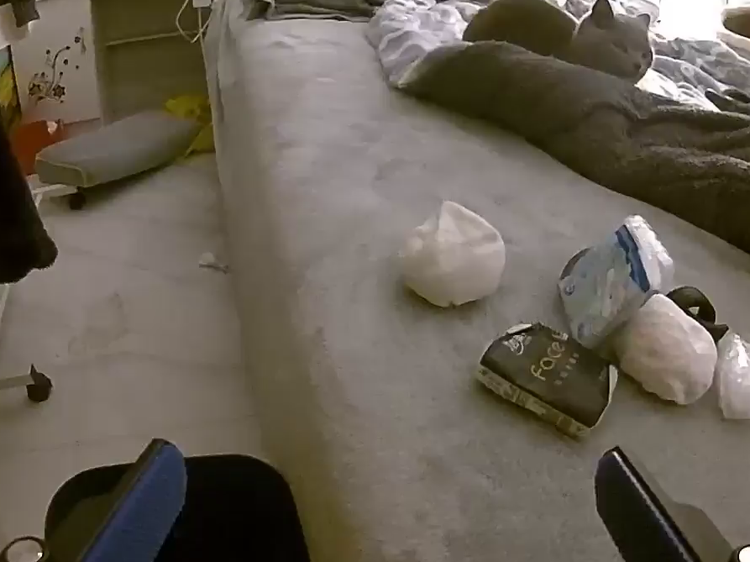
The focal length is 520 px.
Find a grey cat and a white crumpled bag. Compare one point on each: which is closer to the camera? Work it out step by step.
Grey cat: at (568, 35), depth ≈ 60.6 cm
White crumpled bag: at (454, 266), depth ≈ 31.6 cm
Compare the depths: 31.6 < 60.6
Closer: white crumpled bag
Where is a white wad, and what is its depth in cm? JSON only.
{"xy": [668, 359], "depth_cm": 26.6}
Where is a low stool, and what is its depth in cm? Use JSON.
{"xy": [114, 153], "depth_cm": 119.2}
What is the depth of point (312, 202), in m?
0.449
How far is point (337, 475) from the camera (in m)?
0.276
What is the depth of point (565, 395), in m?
0.254
